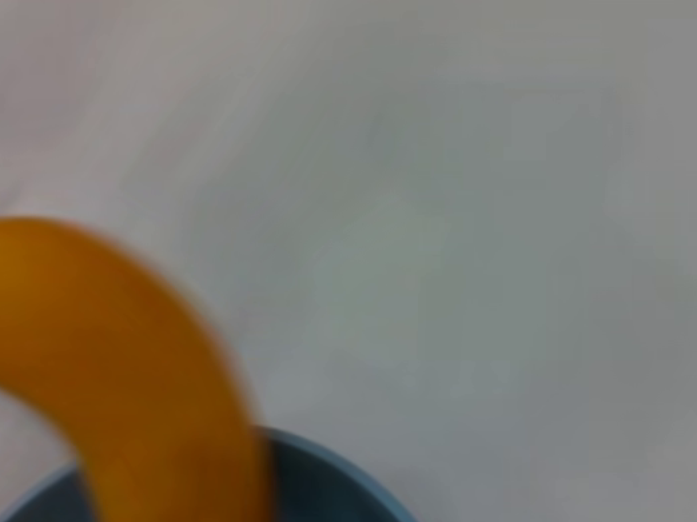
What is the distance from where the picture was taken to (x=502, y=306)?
0.929 ft

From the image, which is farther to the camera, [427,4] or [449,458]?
[427,4]

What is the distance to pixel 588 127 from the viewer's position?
0.301m

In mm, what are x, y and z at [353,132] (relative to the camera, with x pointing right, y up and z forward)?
(2, 52, 325)

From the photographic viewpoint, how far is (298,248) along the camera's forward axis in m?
0.310

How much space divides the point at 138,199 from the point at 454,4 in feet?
0.506

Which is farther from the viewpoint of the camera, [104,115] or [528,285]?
[104,115]

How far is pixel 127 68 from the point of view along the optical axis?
0.366 metres

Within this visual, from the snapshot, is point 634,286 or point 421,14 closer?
point 634,286

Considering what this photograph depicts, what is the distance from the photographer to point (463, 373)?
27.7cm

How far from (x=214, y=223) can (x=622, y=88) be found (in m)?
0.164

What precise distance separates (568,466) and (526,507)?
0.061 feet

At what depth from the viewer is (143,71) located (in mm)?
363

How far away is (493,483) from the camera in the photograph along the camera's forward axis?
0.259 metres

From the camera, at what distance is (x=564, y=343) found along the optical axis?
10.77 inches

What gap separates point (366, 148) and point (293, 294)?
66 millimetres

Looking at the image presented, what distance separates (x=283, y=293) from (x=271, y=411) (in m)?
0.045

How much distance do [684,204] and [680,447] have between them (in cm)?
8.3

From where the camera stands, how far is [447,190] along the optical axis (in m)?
0.305

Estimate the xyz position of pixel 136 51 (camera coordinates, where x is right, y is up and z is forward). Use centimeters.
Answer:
(-9.6, 9.6, 36.9)

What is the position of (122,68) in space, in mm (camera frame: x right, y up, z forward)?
(-102, 87, 367)
